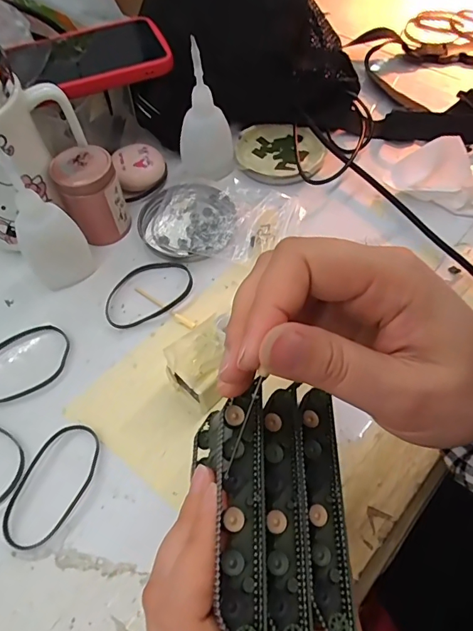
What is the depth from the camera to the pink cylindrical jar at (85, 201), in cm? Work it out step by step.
Edges: (71, 147), (116, 242)
Physical size across the view: about 8.2 cm
Size in the image = sqrt((116 - 71)^2 + (242 - 147)^2) = 105 px
Focal length: about 460 px
Distance = focal length * physical size / size in the image = 460 * 8.2 / 105 = 35.9 cm
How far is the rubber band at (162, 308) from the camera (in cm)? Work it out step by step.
Edges: (104, 314), (190, 272)
Physical size across the view: about 7.2 cm
Size in the image = sqrt((190 - 104)^2 + (314 - 272)^2) = 96 px
Distance = focal length * physical size / size in the image = 460 * 7.2 / 96 = 34.5 cm
